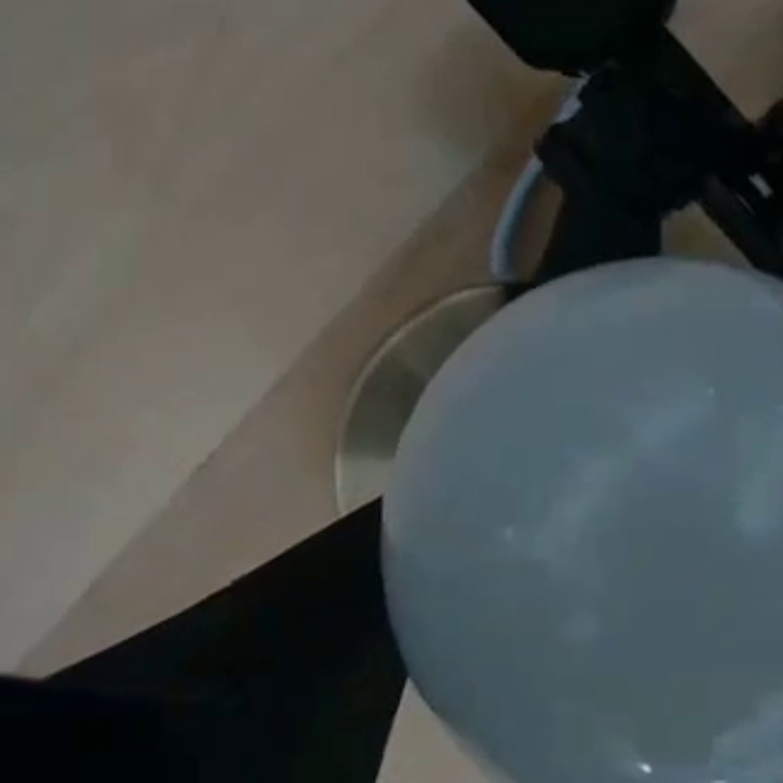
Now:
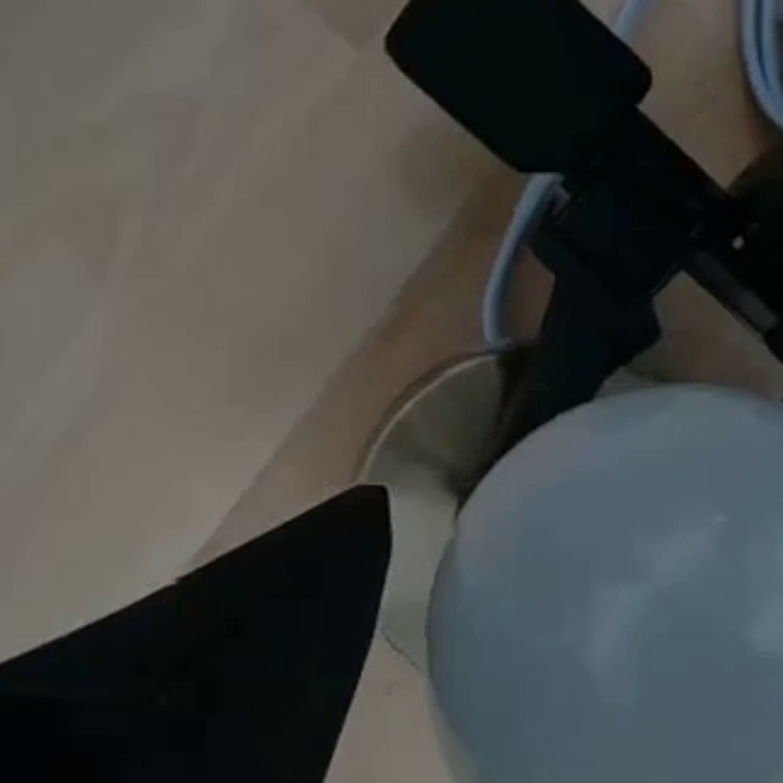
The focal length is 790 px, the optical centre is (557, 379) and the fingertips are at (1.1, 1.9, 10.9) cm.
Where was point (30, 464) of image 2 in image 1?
[44, 362]
